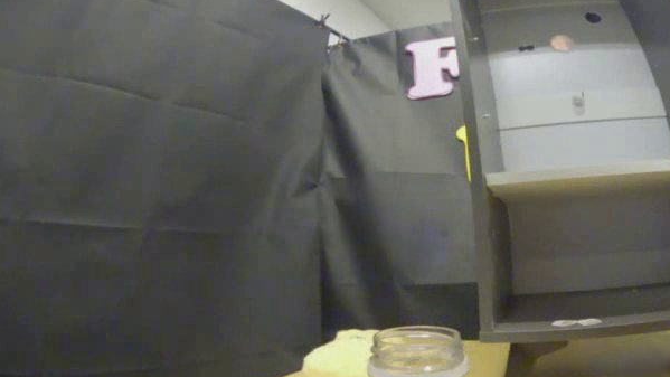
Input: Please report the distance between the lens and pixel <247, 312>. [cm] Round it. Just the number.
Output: 98
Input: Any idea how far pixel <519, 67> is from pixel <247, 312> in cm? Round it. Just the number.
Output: 102
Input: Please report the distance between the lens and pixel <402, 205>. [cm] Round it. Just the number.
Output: 110
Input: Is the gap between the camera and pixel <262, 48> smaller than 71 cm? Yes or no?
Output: no
